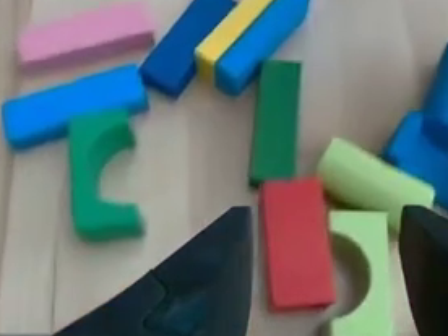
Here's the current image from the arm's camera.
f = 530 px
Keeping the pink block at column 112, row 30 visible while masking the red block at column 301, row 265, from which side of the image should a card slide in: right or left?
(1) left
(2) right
2

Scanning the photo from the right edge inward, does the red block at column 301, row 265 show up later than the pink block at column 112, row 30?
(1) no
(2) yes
1

